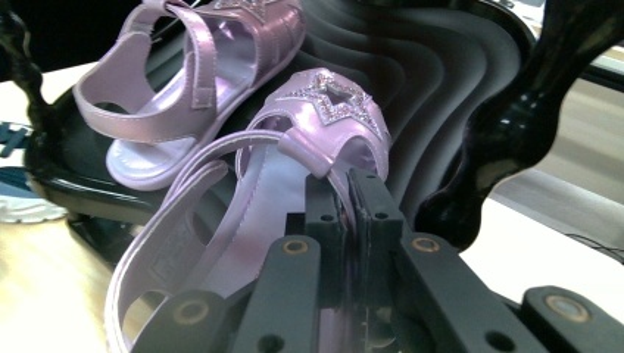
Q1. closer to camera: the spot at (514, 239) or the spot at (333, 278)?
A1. The spot at (333, 278).

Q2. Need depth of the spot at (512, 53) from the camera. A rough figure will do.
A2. About 23 cm.

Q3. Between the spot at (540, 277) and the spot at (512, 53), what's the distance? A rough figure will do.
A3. About 25 cm.

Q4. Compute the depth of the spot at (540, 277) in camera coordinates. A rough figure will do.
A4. About 34 cm.

